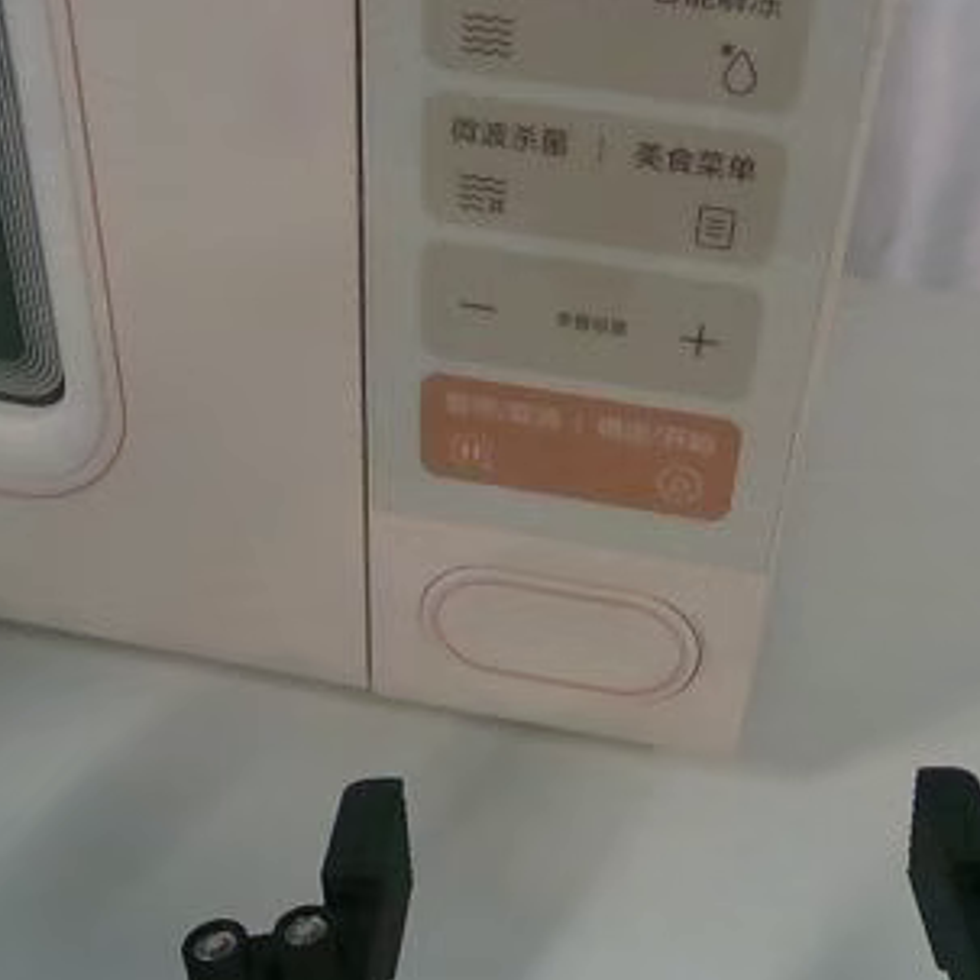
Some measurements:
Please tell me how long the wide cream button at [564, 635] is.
It's about 5.7 cm long.
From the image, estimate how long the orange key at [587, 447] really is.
That's around 5.9 cm.
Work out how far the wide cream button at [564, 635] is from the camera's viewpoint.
It's about 26.1 cm away.
